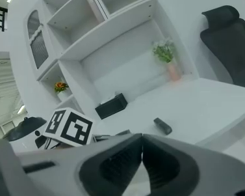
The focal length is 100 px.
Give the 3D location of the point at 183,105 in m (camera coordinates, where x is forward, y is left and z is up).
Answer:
(0.303, -0.210, -0.030)

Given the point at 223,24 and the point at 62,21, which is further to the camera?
the point at 62,21

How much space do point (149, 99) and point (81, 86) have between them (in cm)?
48.8

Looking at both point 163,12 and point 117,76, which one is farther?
point 117,76

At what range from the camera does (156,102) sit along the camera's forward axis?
466 millimetres

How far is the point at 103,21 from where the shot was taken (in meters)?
0.458

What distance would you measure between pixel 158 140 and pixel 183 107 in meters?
0.266

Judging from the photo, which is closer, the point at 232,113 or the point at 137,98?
the point at 232,113

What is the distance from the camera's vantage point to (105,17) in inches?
17.54

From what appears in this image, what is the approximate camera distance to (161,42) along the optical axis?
1.646 ft

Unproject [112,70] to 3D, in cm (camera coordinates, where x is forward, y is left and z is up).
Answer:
(76.5, 8.6, 21.4)

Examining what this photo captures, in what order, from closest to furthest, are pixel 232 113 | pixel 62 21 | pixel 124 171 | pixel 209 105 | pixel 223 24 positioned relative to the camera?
pixel 124 171 < pixel 232 113 < pixel 209 105 < pixel 223 24 < pixel 62 21

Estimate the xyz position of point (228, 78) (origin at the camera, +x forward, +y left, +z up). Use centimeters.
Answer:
(52.4, -89.0, 14.6)

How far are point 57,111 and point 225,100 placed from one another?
42.1 cm

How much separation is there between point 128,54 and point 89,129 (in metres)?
0.639

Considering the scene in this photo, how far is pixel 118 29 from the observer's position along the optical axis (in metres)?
0.572

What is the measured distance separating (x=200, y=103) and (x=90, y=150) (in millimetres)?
319

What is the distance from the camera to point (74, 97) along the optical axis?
62.8 cm

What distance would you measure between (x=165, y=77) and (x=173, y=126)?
0.512 meters

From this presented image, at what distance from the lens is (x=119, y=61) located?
731 mm

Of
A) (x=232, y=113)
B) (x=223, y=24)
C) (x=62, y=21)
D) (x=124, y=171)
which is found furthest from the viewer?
(x=62, y=21)

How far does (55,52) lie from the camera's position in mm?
577

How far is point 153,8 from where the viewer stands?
1.463ft
